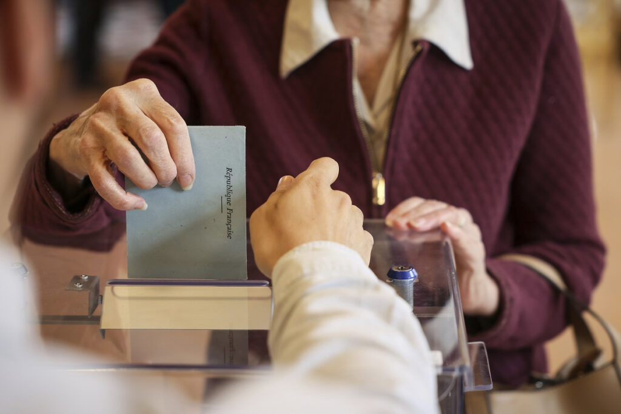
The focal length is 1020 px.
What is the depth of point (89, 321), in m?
0.71
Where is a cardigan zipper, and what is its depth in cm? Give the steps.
Pixel: (365, 133)
Endpoints: (358, 39), (375, 204)
Span in the image = sqrt((375 - 358)^2 + (204 - 39)^2) = 166 px
Real span ≈ 16.2 cm
Depth = focal length * real span / span in the image = 1020 * 16.2 / 166 = 99.5 cm
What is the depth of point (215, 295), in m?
0.72
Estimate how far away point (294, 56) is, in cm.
101.9
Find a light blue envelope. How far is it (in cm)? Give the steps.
Pixel: (195, 216)
Endpoints: (162, 277), (243, 126)
Span in the image = sqrt((243 - 162)^2 + (277 - 126)^2) = 171 px
Real span ≈ 12.1 cm
Depth = focal length * real span / span in the image = 1020 * 12.1 / 171 = 72.2 cm
